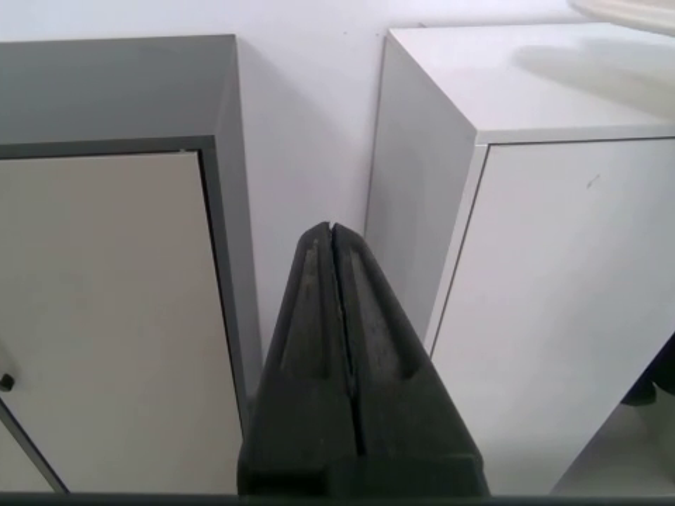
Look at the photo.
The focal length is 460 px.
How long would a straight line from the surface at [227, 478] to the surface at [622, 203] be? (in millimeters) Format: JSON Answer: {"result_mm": 517}
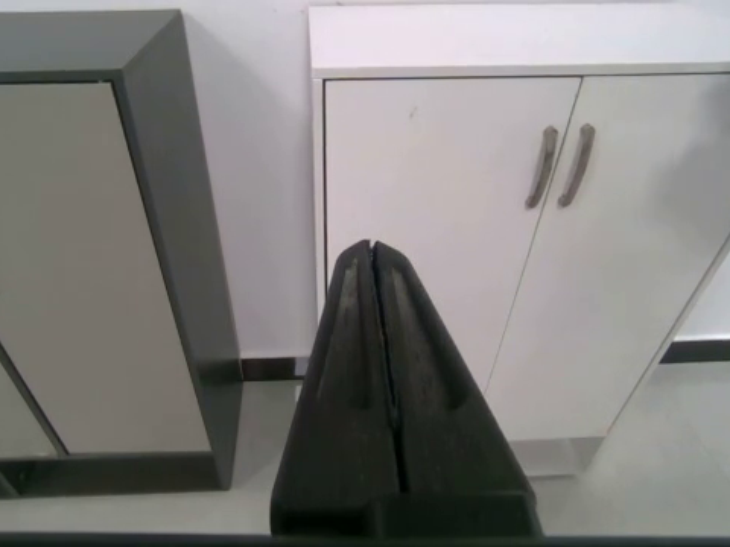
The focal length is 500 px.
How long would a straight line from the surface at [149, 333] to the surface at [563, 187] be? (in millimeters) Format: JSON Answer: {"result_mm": 514}
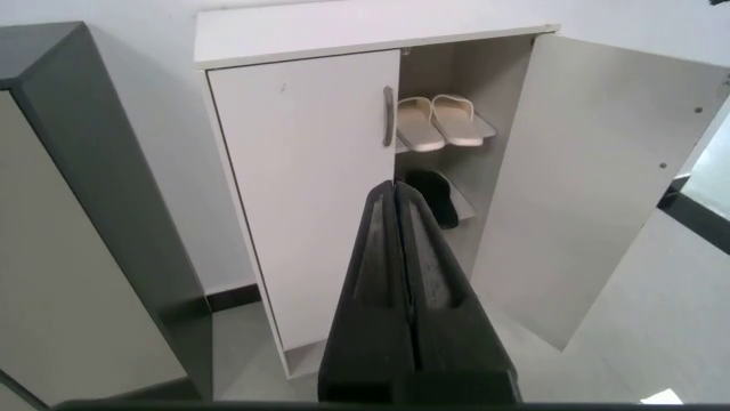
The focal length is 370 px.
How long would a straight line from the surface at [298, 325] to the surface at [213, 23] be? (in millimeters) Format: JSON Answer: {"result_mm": 559}
